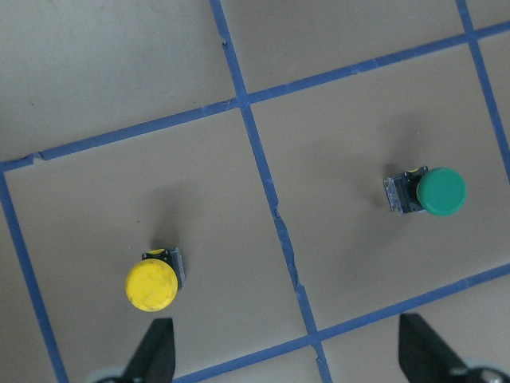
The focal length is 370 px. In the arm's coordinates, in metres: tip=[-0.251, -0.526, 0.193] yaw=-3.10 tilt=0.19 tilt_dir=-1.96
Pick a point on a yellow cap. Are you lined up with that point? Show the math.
Yellow cap: at (151, 281)
Where the gripper would land: (254, 264)
Gap right in the image ≈ -0.081 m
Gap up in the image ≈ 0.000 m
Image right, in the arm's axes = (cos(yaw), sin(yaw)) = (cos(-3.10), sin(-3.10)) = (-0.999, -0.042)
Image up, in the arm's axes = (-sin(yaw), cos(yaw)) = (0.042, -0.999)
Move = gap right × image right + gap up × image up = -0.081 × (-0.999, -0.042) + 0.000 × (0.042, -0.999) = (0.081, 0.003) m
Target = tip + move = (-0.251, -0.526) + (0.081, 0.003) = (-0.170, -0.523) m
Distance to move = √(0.081² + 0.003²) = 0.081 m
Lined up (within 0.02 m)? 0.081 ≥ 0.02, so no
